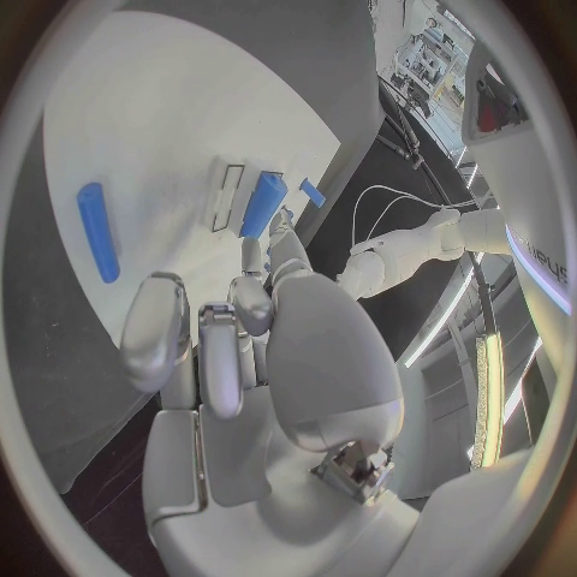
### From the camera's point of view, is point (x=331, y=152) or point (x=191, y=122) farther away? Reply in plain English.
From the camera's viewpoint, the farther of point (x=191, y=122) and point (x=331, y=152) is point (x=331, y=152).

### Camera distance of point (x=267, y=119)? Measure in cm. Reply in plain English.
The camera's distance to point (x=267, y=119) comes out to 11.4 centimeters.

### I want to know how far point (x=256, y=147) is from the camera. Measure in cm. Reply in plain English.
The photo places point (x=256, y=147) at a depth of 12.9 centimeters.

